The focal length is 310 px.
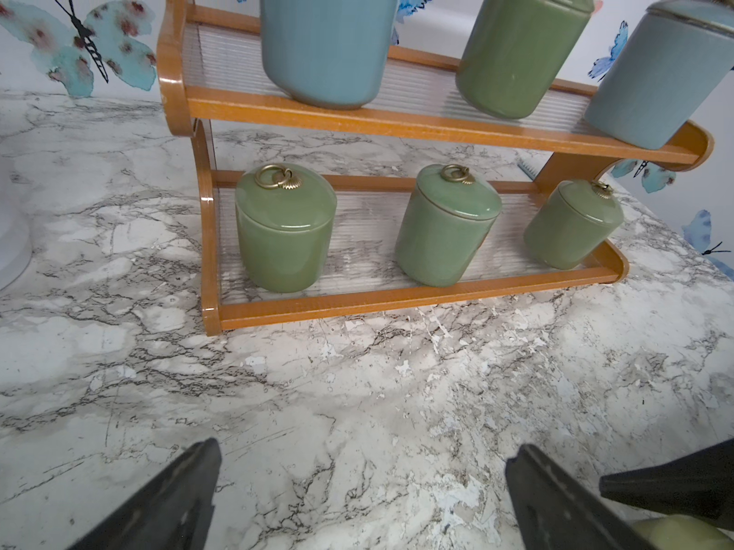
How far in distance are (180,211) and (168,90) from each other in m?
0.198

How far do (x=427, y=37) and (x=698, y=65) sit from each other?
1.153ft

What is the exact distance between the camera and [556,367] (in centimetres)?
31.7

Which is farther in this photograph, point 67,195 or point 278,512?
point 67,195

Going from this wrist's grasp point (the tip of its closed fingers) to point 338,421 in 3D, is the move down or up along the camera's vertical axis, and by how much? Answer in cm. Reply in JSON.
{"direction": "down", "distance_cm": 5.3}

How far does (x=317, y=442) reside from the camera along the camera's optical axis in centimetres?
22.2

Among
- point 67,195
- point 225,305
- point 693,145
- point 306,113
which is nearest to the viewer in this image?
point 306,113

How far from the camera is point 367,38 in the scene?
16.4 centimetres

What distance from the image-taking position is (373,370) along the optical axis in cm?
26.6

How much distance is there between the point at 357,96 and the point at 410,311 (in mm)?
195

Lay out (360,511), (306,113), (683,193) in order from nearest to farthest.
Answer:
(306,113) → (360,511) → (683,193)

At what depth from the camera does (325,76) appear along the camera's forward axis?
0.168m

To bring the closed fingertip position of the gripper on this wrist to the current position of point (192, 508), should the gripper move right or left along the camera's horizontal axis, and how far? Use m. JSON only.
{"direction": "left", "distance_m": 0.044}

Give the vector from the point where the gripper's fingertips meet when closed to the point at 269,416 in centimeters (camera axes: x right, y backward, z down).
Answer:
(-7.0, -12.9, 4.6)

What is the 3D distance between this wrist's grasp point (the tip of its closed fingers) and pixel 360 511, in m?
0.146

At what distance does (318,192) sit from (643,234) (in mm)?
594

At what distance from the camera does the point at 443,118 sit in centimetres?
22.3

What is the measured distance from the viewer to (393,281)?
0.326m

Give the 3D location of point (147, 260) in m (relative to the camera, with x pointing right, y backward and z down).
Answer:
(-0.198, -0.274, -0.012)

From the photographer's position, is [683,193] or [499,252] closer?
[499,252]

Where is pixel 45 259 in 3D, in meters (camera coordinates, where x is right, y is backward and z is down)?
(-0.268, -0.252, -0.012)

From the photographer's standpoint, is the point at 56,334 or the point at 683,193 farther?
the point at 683,193

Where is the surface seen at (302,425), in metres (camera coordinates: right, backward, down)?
(-0.048, -0.226, 0.105)

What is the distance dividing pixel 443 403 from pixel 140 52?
514 millimetres

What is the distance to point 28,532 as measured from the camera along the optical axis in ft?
0.526

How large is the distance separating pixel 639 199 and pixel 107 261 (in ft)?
2.987

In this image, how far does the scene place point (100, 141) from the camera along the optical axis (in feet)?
1.144
